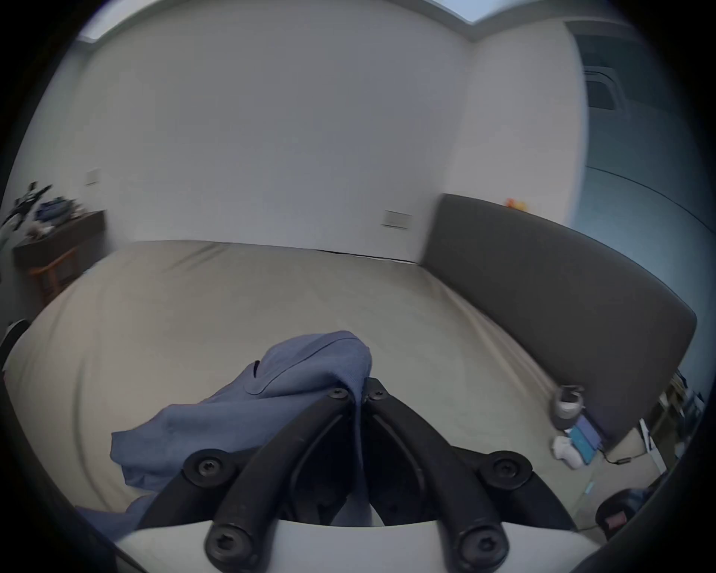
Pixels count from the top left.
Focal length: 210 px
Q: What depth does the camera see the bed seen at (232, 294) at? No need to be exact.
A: 61 centimeters.
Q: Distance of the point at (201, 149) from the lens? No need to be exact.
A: 73 centimeters.
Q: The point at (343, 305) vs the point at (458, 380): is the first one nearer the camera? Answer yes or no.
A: No.
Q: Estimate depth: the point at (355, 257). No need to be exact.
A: 118 centimeters.
